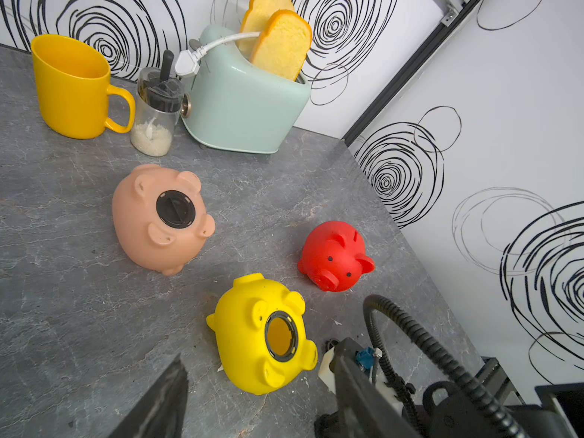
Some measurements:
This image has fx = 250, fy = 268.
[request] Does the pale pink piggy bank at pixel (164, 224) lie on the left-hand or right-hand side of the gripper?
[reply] The pale pink piggy bank at pixel (164, 224)? left.
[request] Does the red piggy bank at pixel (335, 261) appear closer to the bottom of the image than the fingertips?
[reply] No.
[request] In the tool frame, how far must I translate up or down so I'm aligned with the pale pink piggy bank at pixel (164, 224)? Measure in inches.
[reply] Go 1.2in down.
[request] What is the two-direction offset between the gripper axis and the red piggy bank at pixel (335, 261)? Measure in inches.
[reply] It's 4.6in right and 5.2in down in the gripper's frame.
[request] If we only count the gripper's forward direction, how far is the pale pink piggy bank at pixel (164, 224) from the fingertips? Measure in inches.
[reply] Roughly 6.8in.
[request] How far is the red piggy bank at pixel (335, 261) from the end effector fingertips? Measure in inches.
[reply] Close to 12.3in.
